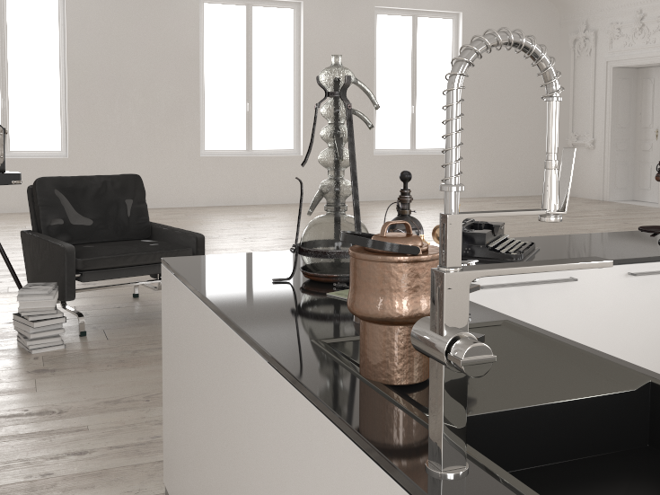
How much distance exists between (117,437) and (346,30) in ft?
36.6

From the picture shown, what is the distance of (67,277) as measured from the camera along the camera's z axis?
495cm

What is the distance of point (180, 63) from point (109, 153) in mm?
1835

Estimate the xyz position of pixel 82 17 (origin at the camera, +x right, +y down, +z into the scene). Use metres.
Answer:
(-3.80, -3.52, 11.97)

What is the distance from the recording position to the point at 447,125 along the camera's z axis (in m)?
1.00

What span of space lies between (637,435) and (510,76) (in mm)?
14278

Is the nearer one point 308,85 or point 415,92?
point 308,85

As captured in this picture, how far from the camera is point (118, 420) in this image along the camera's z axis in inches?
145

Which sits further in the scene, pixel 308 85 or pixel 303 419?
pixel 308 85

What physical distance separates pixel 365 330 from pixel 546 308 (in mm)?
1377

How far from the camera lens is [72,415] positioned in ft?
12.3

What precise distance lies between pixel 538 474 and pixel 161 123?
11961mm

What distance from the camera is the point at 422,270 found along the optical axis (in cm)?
136

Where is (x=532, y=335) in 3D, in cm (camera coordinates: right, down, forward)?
(44, 19, 173)

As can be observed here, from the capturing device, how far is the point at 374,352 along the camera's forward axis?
1.40 m

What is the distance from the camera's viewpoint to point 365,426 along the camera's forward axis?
1.22 meters

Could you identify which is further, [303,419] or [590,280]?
[590,280]

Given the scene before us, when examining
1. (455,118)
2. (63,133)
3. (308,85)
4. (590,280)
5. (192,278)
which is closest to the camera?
(455,118)

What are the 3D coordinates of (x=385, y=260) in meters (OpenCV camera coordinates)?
(0.09, 0.02, 1.35)

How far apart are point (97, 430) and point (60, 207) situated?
8.15ft

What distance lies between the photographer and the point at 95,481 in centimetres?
307

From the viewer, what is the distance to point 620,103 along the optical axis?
46.3 ft

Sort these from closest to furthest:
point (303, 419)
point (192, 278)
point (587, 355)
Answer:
point (303, 419), point (587, 355), point (192, 278)
